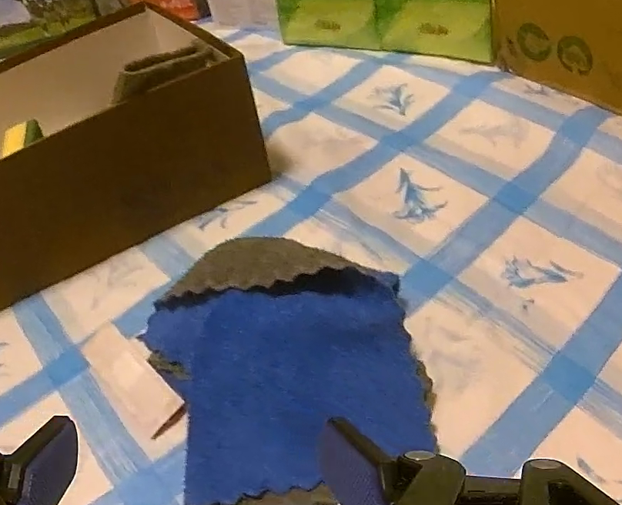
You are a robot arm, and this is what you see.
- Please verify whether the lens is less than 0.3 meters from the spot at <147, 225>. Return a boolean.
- false
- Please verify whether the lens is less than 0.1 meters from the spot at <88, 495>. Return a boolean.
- false
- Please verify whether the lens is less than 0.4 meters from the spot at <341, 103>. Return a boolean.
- false
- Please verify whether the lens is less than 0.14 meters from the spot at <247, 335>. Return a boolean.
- false
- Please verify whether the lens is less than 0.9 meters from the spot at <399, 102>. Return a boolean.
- true
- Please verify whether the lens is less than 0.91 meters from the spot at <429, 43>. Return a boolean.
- true
